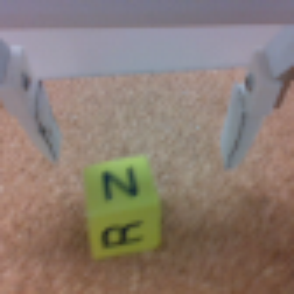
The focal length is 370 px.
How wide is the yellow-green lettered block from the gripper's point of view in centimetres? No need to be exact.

Around 3 cm

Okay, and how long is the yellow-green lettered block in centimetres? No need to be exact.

Around 5 cm

